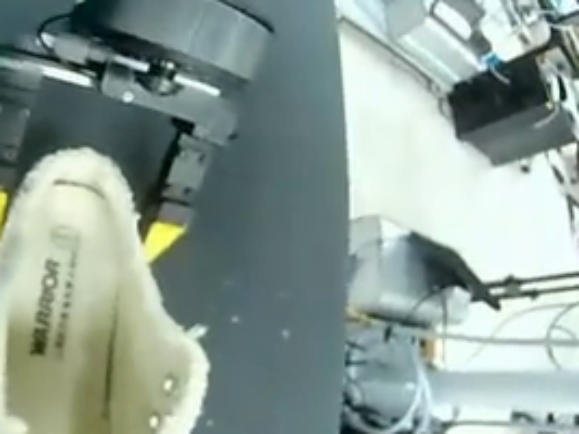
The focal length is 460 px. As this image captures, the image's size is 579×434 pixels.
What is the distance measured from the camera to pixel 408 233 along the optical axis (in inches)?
45.09

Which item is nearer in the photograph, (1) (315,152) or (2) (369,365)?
(1) (315,152)

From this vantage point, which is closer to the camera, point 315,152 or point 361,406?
point 315,152

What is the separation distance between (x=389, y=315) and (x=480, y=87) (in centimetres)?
140.1

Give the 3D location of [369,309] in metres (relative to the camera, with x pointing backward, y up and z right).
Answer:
(-1.077, -0.210, 0.197)

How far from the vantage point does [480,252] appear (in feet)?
7.092

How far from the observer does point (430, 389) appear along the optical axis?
1022 mm

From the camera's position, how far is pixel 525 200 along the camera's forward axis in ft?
9.329

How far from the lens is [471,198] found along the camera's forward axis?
7.299 ft

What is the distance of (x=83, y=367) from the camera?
0.213 metres

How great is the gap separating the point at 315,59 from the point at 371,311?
2.471 ft

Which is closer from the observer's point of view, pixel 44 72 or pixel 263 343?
pixel 44 72

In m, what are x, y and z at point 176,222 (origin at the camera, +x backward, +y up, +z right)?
(-0.249, -0.003, -0.062)

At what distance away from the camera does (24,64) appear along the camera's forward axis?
0.174 meters

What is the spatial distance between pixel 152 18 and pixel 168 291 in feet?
0.606

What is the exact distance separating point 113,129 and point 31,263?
0.118 meters

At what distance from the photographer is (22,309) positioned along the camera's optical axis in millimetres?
199
